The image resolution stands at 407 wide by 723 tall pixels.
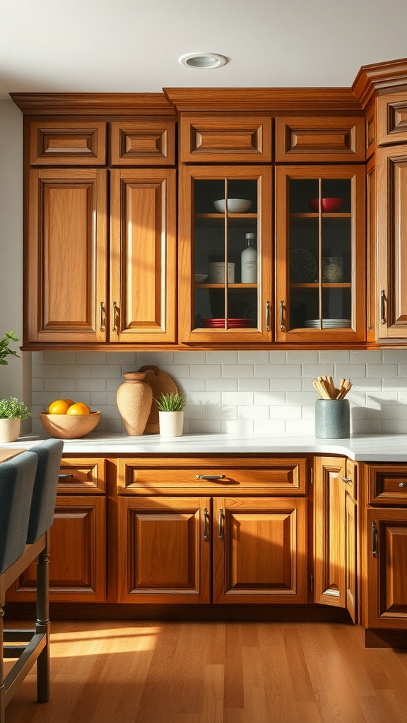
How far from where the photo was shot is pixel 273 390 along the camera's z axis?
13.2 ft

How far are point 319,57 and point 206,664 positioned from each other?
2.76 m

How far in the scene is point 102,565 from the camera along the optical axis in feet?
11.2

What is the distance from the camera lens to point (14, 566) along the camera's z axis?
2.27 metres

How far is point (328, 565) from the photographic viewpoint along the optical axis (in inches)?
133

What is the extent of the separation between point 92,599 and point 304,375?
5.52 feet

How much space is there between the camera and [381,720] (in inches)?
98.9

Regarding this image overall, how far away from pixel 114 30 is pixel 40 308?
1451mm

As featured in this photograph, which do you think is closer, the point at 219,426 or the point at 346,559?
the point at 346,559

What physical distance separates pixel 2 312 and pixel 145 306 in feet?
2.61

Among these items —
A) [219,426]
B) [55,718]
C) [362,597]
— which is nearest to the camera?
[55,718]

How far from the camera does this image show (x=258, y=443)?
3.49 m

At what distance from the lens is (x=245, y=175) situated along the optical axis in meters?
3.65

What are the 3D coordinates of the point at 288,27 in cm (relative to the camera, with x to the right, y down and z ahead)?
(35, -139, 289)

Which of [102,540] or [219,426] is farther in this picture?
[219,426]

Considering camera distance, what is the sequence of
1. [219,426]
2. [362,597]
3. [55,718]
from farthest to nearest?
[219,426], [362,597], [55,718]

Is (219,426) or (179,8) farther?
(219,426)

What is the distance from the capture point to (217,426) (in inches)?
159

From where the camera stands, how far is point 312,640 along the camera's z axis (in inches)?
128

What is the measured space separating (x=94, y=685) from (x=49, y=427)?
1.36 metres

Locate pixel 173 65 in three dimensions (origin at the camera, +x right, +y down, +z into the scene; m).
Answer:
(-0.14, -1.41, 3.29)

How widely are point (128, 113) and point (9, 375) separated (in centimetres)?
155

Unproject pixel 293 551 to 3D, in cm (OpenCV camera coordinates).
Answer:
(44, 93, 340)
